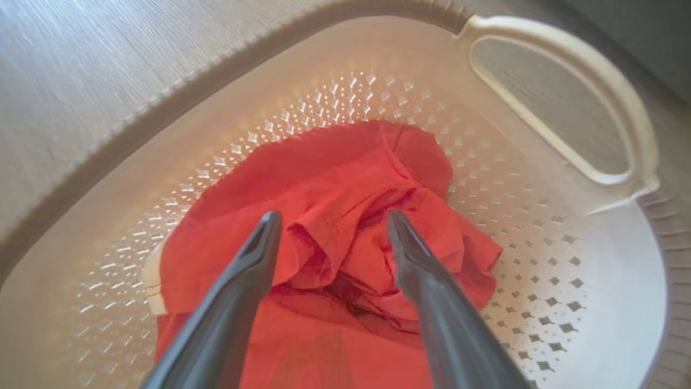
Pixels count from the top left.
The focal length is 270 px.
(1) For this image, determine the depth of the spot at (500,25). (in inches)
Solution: 4.4 in.
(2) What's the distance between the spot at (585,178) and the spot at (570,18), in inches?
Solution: 11.1 in.
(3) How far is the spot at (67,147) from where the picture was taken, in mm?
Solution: 292 mm.
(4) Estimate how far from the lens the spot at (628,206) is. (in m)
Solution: 0.118 m.
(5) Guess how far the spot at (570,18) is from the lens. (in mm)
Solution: 286 mm.
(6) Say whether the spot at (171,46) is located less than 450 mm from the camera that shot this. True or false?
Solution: True.
